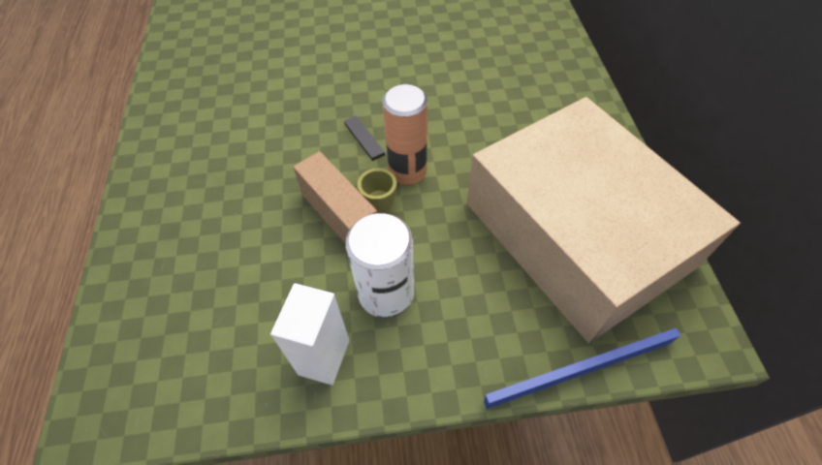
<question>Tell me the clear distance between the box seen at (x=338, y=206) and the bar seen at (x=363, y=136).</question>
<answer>3 inches</answer>
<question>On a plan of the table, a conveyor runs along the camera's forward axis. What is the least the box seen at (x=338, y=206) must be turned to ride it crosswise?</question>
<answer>51 degrees</answer>
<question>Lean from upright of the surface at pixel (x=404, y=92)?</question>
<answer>90 degrees</answer>
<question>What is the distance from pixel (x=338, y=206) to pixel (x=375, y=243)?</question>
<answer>5 inches</answer>
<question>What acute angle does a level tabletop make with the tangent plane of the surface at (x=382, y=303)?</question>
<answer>90 degrees</answer>
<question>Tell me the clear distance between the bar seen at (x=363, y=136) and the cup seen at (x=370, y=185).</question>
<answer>2 inches</answer>
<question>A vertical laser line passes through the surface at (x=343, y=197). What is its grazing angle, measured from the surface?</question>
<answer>90 degrees</answer>
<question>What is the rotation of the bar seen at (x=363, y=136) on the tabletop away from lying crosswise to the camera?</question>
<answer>59 degrees</answer>
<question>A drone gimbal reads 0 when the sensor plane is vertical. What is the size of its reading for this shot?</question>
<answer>57 degrees</answer>
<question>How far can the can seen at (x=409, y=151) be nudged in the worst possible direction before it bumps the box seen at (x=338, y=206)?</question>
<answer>3 inches</answer>
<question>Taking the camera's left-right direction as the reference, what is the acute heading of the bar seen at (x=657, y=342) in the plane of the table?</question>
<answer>18 degrees</answer>
